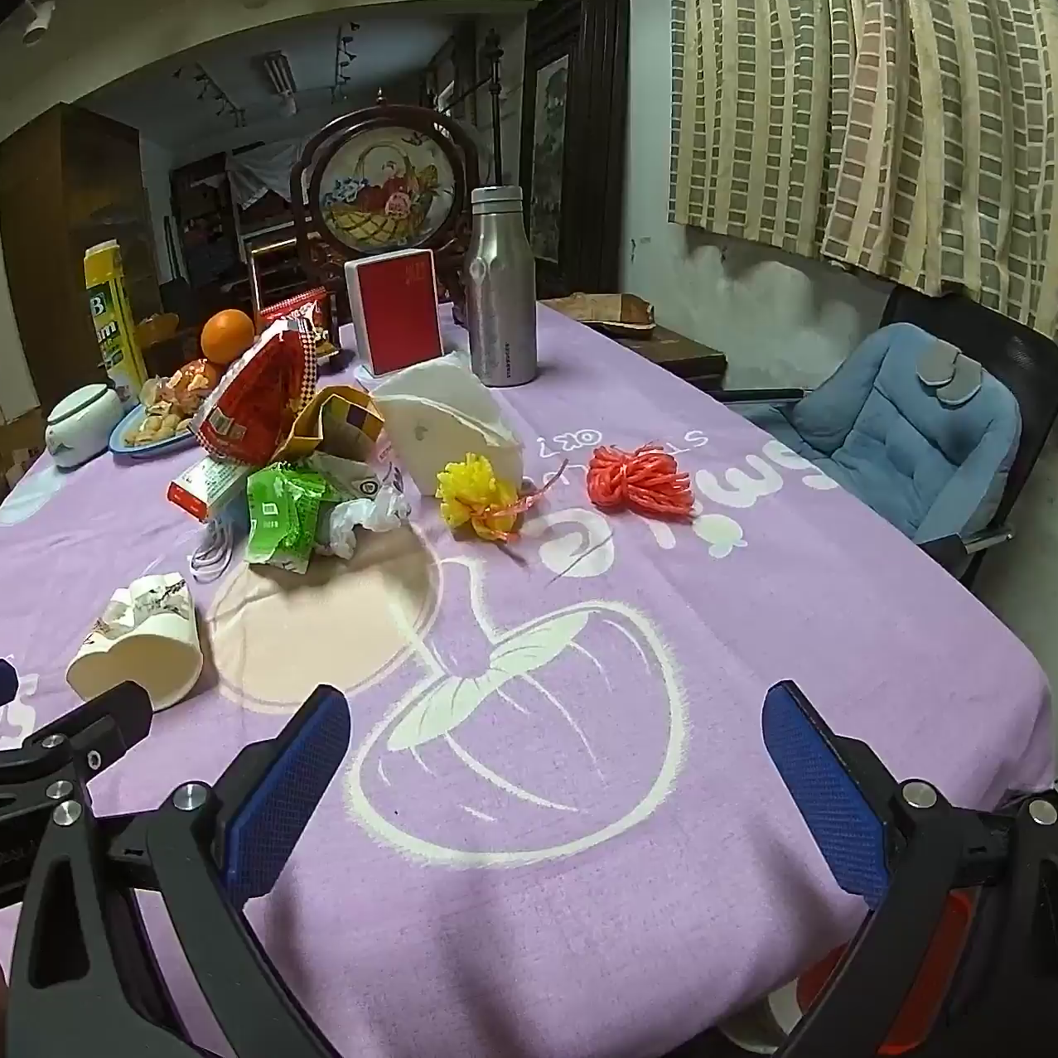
Prompt: Would a gripper nudging the red snack bag seen at x=259, y=394 straight to the image's vertical midline push it left or right?
Response: Right

Prompt: Which way should the crushed white paper cup be pushed to move it toward the middle of the photo, right or left?
Response: Right

Prompt: Which way, leftward or rightward in the camera's view, must the steel bottle seen at x=504, y=287 be slid to knock into the crushed white paper cup?
Response: Leftward

Prompt: If this photo were mirrored left-to-right, would the green wrapper then appear to the right of the yellow pompom?
Response: Yes

Prompt: Cropping away the half of the image without the part of the red snack bag seen at x=259, y=394, which half would be kept, left or right?
Response: Left

Prompt: Would the green wrapper lead if the crushed white paper cup and the green wrapper got reeled in toward the camera together?
Response: No

